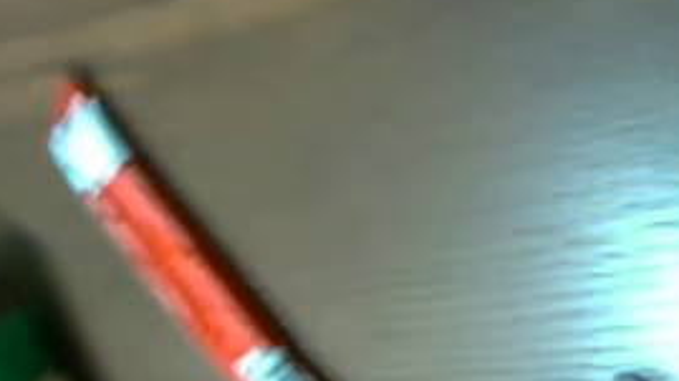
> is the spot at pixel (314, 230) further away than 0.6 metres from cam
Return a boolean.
False
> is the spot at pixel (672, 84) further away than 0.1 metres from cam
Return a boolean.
True
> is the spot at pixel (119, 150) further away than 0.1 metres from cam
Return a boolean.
True
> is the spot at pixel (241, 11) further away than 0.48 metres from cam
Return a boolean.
False
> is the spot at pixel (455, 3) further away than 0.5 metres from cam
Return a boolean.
False
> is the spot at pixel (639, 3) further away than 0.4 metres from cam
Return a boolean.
False
